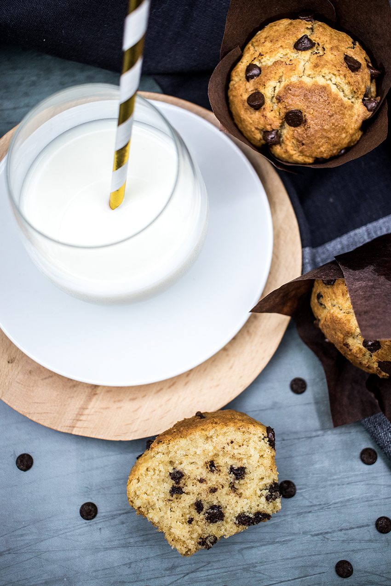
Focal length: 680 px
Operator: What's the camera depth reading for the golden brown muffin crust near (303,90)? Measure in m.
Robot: 0.310 m
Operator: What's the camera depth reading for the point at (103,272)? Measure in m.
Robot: 0.280 m
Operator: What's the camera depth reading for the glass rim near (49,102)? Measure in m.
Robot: 0.288 m
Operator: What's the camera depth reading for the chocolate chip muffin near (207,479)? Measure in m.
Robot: 0.315 m
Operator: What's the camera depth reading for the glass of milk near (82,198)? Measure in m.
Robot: 0.290 m
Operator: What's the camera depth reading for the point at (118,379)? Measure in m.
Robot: 0.320 m
